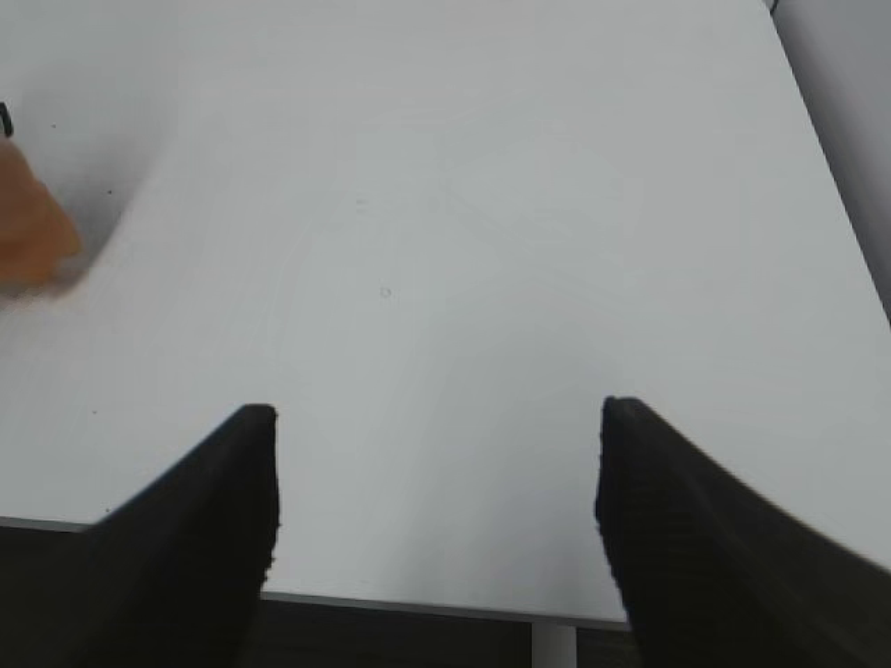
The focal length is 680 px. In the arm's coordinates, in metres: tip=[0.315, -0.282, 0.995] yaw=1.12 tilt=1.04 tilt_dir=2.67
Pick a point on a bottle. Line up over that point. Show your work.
Bottle: at (31, 230)
Going straight down, the gripper lands at: (423, 658)
Error right in the picture ≈ -0.212 m
Error up in the picture ≈ 0.205 m
Picture right, in the arm's axes = (cos(yaw), sin(yaw)) = (cos(1.12), sin(1.12)) = (0.436, 0.900)
Picture up, in the arm's axes = (-sin(yaw), cos(yaw)) = (-0.900, 0.436)
Move = error right · picture right + error up · picture up = -0.212 · (0.436, 0.900) + 0.205 · (-0.900, 0.436) = (-0.277, -0.101) m
Target = tip + move = (0.315, -0.282) + (-0.277, -0.101) = (0.038, -0.383) m
Distance to move = √((-0.277)² + (-0.101)²) = 0.295 m
Lined up before moving (within 0.02 m)? 0.295 ≥ 0.02, so no
